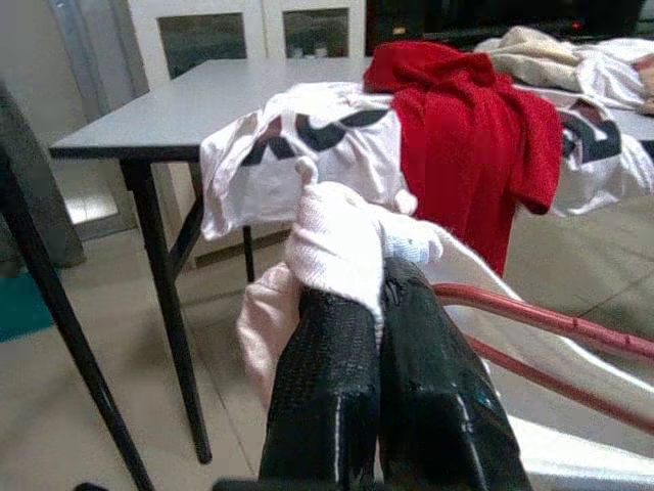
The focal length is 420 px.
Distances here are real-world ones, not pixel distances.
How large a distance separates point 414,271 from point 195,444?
0.962m

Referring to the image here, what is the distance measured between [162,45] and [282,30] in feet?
1.234

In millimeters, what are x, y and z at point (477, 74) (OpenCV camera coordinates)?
(196, -233, 553)

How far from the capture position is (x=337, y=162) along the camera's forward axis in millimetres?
465

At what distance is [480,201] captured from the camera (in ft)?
1.534

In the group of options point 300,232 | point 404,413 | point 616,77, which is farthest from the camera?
point 616,77

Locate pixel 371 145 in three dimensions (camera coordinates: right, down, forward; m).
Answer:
(0.044, -0.111, 0.454)

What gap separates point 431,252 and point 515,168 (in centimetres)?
39.7

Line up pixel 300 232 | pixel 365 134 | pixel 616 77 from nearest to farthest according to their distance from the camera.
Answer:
pixel 300 232, pixel 365 134, pixel 616 77

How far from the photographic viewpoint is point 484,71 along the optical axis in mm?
551

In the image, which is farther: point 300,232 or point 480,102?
point 480,102

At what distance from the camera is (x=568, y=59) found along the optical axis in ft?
2.462

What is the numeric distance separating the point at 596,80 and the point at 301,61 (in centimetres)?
64.6

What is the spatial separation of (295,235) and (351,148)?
0.394m

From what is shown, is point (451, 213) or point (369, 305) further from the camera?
point (451, 213)

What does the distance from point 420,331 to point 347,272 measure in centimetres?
1.6

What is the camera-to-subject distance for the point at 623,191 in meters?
0.492

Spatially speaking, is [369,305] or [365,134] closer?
[369,305]

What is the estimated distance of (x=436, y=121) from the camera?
1.503 feet

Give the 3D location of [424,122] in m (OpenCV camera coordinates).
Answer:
(0.104, -0.139, 0.460)

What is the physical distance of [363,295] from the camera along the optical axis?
71mm

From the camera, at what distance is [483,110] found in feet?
1.516

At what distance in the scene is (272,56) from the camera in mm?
1356
